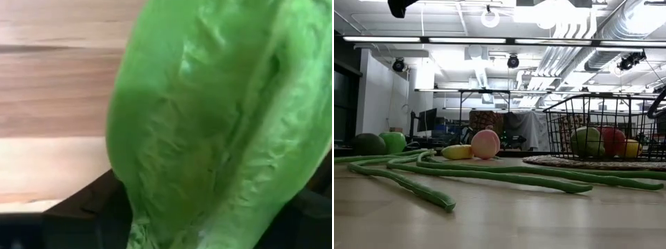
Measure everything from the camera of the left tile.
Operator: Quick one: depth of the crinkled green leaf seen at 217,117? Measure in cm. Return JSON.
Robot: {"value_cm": 6.7}
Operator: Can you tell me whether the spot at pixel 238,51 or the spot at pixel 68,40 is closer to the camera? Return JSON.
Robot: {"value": "spot at pixel 238,51"}
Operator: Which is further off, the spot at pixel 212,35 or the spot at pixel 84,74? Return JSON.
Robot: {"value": "spot at pixel 84,74"}
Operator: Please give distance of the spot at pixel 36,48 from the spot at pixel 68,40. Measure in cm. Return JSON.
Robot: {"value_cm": 1.2}
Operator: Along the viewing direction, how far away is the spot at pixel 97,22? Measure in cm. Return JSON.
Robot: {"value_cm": 8.0}
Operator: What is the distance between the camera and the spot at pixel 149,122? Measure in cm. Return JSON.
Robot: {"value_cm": 7.2}
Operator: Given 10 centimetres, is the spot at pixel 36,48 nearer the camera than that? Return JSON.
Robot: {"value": true}
